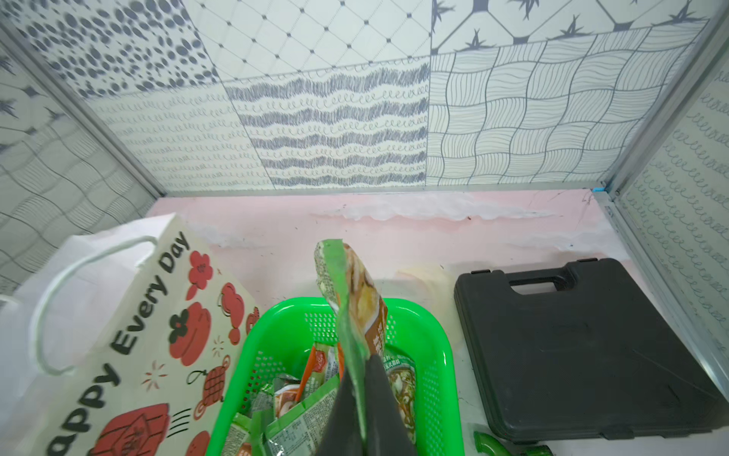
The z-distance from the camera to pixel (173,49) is 0.489 metres.
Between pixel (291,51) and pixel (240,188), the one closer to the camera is pixel (291,51).
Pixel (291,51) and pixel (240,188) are 0.407 metres apart.
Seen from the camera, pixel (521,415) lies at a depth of 0.279 metres.
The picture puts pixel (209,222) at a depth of 0.660 metres.
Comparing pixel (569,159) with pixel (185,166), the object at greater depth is pixel (185,166).
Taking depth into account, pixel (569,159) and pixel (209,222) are 0.853 metres apart.
